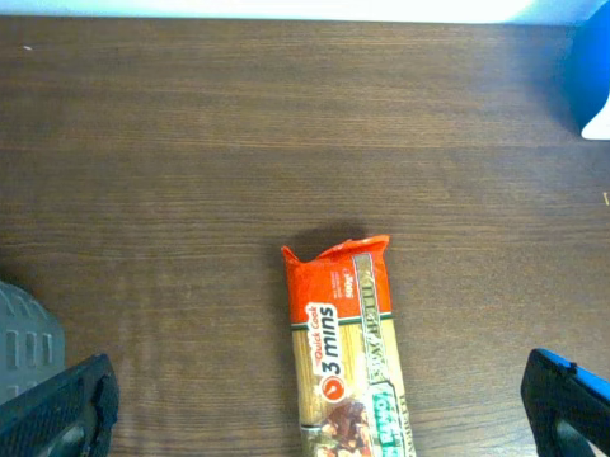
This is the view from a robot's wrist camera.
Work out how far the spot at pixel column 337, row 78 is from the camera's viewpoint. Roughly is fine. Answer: approx. 42cm
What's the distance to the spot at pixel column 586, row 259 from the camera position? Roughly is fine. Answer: approx. 38cm
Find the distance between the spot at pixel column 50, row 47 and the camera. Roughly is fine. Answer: approx. 42cm
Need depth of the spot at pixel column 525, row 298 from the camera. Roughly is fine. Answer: approx. 37cm
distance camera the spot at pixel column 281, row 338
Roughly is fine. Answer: approx. 36cm
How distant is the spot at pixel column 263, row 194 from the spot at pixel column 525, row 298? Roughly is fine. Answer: approx. 26cm
